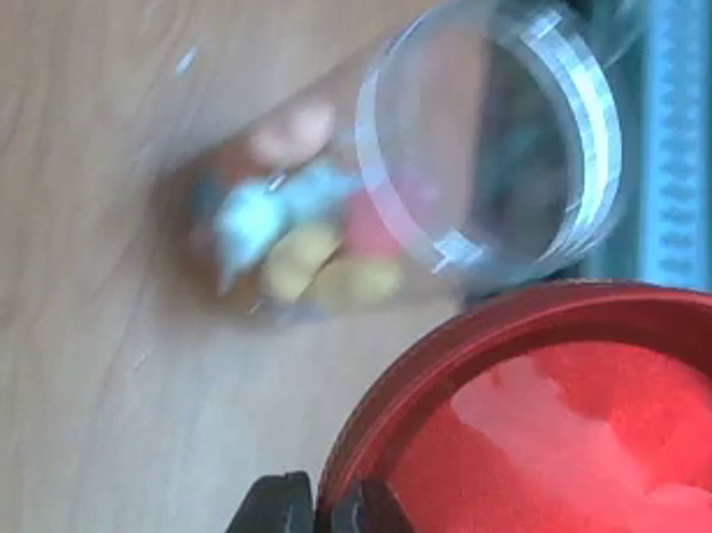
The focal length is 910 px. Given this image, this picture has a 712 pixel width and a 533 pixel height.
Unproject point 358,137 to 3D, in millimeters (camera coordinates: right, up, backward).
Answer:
(0, 27, -186)

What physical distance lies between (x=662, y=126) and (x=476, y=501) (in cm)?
33.5

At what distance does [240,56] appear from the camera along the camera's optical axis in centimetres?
29.5

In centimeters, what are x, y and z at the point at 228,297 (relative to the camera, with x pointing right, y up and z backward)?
(-3.9, -0.9, -27.4)

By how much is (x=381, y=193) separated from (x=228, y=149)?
8.9cm

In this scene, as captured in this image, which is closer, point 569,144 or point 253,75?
point 569,144

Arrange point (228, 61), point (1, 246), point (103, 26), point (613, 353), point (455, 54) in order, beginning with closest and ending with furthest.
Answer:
point (613, 353), point (455, 54), point (1, 246), point (103, 26), point (228, 61)

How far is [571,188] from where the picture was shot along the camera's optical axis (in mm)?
206

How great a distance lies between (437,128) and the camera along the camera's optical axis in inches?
7.75

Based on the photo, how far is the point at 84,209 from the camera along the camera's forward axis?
26.0 centimetres

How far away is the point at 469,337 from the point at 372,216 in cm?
9.8

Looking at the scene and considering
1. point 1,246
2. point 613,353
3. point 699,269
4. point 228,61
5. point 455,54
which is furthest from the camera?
point 699,269

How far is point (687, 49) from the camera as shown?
42.0 cm

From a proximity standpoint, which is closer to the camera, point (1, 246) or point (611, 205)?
point (611, 205)

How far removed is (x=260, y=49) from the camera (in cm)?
29.9

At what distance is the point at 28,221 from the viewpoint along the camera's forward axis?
0.822ft

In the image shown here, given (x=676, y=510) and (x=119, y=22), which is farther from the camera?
(x=119, y=22)

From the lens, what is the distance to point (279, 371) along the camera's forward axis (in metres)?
0.286

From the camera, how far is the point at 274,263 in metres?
0.246

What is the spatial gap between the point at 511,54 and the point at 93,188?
12.9cm

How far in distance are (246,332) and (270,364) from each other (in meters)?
0.013

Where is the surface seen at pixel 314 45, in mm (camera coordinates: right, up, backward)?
(-15, 77, -312)

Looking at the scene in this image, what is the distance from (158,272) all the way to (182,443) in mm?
51
